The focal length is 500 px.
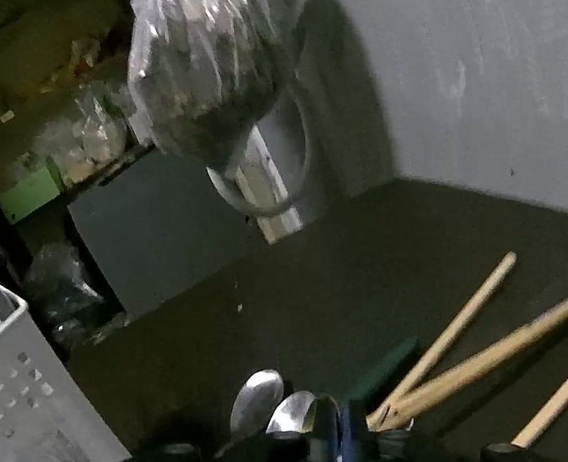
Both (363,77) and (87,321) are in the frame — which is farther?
(87,321)

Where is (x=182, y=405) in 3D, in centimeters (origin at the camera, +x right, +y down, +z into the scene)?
(-7.8, 12.8, 35.0)

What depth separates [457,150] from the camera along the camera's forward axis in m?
0.47

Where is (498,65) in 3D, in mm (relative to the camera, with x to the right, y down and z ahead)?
(163, -135, 350)

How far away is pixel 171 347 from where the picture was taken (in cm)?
45.2

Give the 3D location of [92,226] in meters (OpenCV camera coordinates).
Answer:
(-0.452, -0.020, 1.112)

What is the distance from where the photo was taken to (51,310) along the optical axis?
157.0cm

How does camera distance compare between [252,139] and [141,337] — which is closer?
[141,337]

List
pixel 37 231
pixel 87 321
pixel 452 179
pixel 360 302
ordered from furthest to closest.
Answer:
pixel 37 231, pixel 87 321, pixel 452 179, pixel 360 302

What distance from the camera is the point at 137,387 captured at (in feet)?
1.34

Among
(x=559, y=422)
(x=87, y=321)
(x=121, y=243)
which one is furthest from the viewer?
(x=87, y=321)

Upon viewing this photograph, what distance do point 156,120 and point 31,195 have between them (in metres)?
1.52

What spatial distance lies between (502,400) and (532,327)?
47 mm

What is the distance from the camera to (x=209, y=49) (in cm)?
47.5

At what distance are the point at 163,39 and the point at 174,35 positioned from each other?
1.1cm

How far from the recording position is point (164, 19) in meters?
0.47

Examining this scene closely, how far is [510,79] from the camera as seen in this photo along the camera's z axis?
0.35 m

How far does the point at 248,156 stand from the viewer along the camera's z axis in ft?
2.67

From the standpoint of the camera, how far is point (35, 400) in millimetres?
208

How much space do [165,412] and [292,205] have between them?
48.4 centimetres

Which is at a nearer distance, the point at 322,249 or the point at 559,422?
the point at 559,422

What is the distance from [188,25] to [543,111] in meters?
0.34

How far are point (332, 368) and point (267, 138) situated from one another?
1.792 feet
